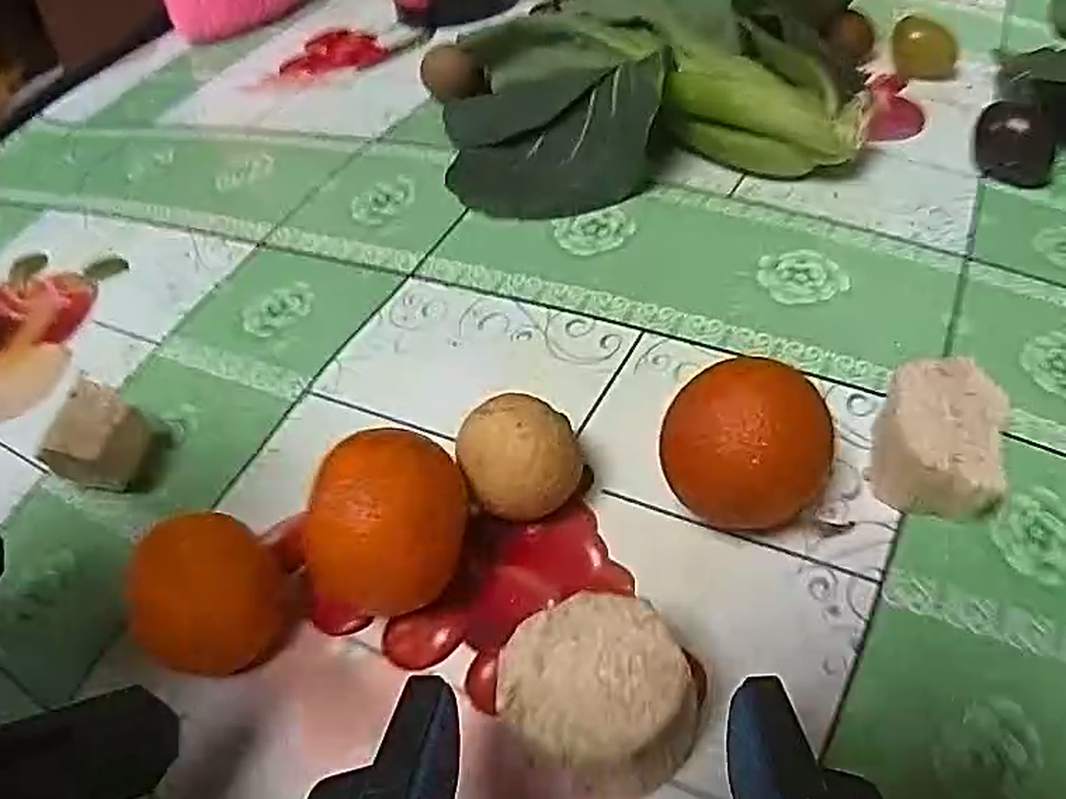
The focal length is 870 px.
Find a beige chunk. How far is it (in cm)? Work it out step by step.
Pixel: (601, 698)
Opposite edges: (536, 615), (672, 777)
Span in the image = sqrt((672 - 536)**2 + (777 - 615)**2) = 212 px
Physical span ~ 3.3 cm
Distance = focal length * physical span / span in the image = 870 * 3.3 / 212 = 13.5 cm
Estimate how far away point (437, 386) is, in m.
0.196
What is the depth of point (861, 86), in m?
0.259
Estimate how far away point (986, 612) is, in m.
0.145
